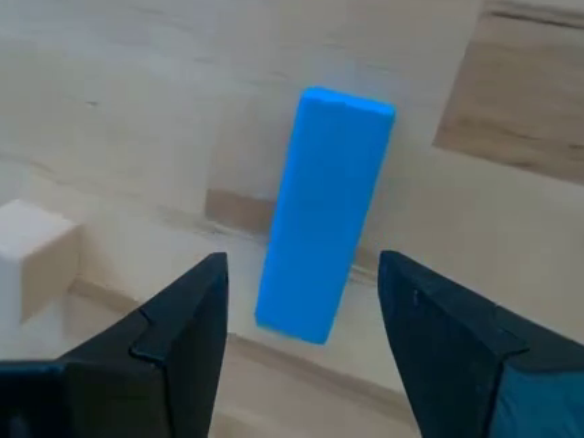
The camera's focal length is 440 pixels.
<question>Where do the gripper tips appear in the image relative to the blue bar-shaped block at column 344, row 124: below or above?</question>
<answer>below</answer>
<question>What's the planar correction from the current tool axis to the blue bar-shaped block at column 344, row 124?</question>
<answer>0.4 inches to the right, then 1.3 inches up</answer>
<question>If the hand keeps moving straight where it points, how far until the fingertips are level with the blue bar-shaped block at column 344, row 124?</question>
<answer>0.7 inches</answer>
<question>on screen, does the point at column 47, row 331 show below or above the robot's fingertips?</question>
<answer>below</answer>
